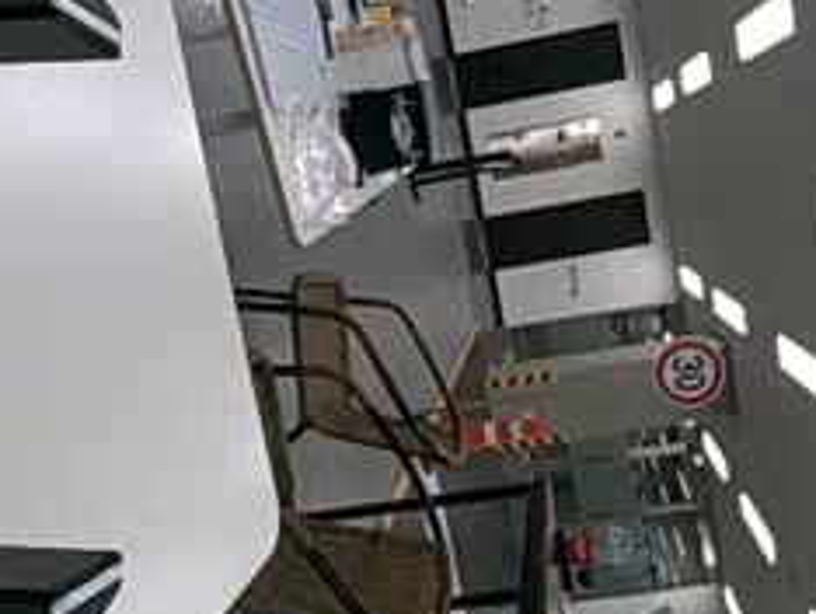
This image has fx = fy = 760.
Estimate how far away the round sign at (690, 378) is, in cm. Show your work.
Actual span: about 42.9 cm
Endpoints: (690, 340), (690, 406)
Span in the image = 406 - 340 = 66 px
Distance from the camera = focal length * actual span / span in the image = 760 * 42.9 / 66 = 494.0 cm
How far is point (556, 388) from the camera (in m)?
8.205
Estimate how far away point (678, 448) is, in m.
10.627
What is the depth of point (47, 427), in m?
0.419
